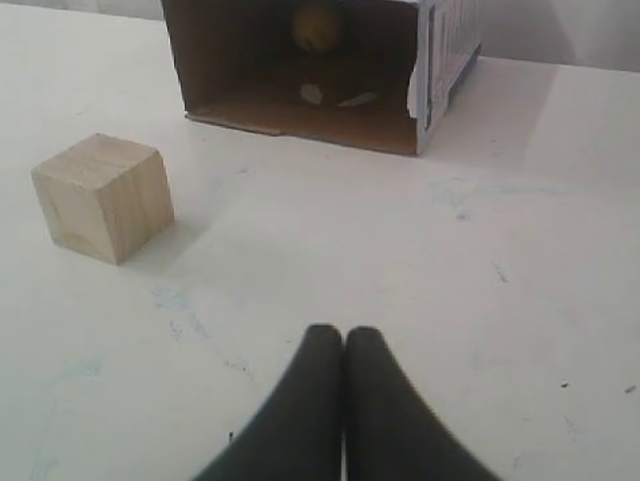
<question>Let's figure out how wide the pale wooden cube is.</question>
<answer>about 0.09 m</answer>
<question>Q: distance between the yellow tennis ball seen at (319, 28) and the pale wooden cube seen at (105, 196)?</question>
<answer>about 0.38 m</answer>
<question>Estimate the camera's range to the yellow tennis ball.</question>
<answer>about 0.73 m</answer>
